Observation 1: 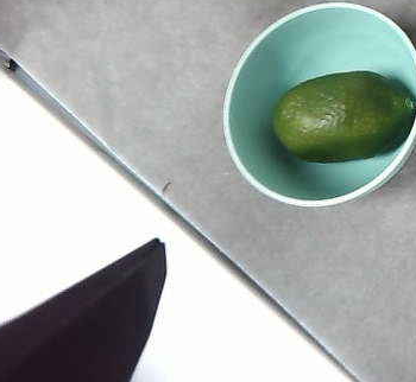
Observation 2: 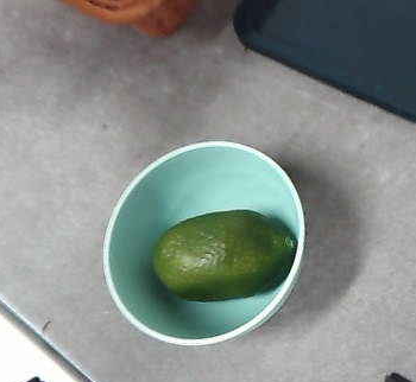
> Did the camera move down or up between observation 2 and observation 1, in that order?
down
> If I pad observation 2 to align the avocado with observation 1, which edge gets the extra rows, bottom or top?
bottom
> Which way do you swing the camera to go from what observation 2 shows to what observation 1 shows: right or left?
left
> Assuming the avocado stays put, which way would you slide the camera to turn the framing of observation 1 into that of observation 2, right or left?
right
